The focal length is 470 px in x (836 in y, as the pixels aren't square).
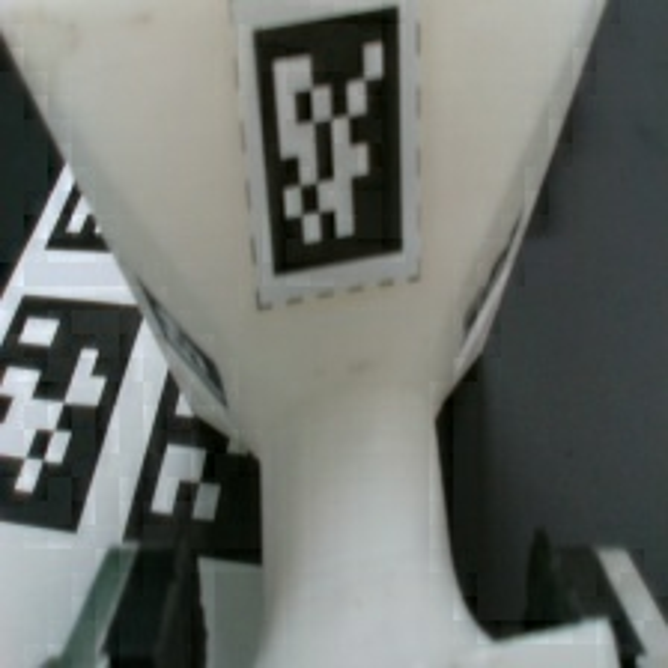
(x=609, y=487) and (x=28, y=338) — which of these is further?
(x=28, y=338)

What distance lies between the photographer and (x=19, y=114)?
0.219 meters

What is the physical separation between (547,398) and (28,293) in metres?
0.174

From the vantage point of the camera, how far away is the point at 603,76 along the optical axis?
17.8 cm

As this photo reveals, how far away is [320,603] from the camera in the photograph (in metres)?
0.074

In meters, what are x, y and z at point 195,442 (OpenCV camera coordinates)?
(-0.041, 0.019, 0.136)

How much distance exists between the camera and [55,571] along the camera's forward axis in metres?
0.126

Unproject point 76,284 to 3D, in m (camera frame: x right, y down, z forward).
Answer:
(-0.094, -0.009, 0.169)

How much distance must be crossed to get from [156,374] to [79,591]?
0.041 meters

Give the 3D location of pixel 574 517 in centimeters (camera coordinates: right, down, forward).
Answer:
(5.7, 2.6, 11.5)

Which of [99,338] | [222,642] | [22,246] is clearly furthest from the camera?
[22,246]

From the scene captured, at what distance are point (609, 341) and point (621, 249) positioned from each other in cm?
2.3

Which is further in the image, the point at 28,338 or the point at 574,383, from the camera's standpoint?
the point at 28,338

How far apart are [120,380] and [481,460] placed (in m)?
0.109

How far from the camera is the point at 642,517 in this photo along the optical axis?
113 millimetres

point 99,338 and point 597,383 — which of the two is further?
point 99,338

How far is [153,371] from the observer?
0.148 meters

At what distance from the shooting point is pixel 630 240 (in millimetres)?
146

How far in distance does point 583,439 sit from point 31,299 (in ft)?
0.592

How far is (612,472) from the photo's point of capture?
0.387 feet

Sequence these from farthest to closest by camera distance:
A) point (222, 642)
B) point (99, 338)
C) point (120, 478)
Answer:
point (99, 338), point (120, 478), point (222, 642)

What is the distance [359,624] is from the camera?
72 mm
